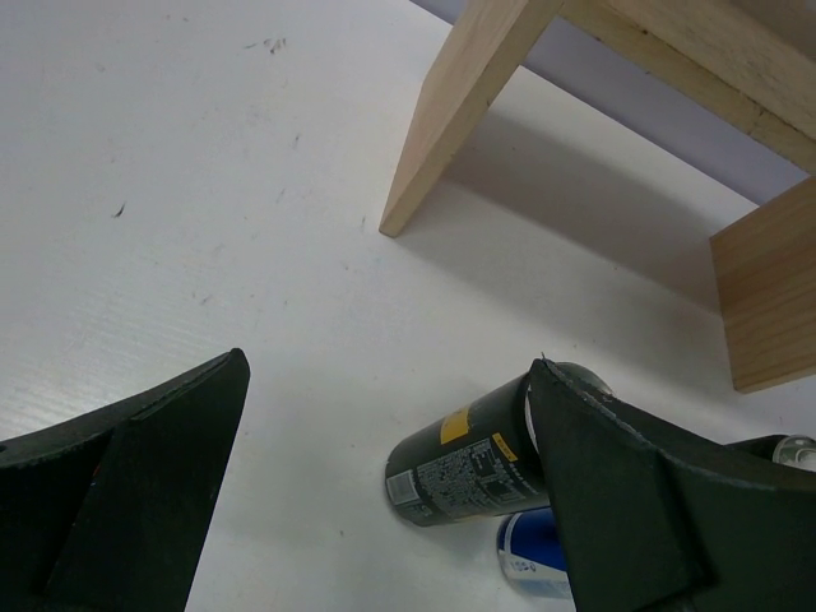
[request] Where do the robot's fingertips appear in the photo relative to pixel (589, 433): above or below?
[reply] The robot's fingertips appear above pixel (589, 433) in the photo.
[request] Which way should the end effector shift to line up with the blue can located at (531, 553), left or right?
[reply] Right, I think.
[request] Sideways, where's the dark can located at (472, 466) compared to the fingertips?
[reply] 35 mm right, approximately.
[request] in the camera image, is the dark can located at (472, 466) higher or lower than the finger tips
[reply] In the camera image, the dark can located at (472, 466) appears lower than the finger tips.
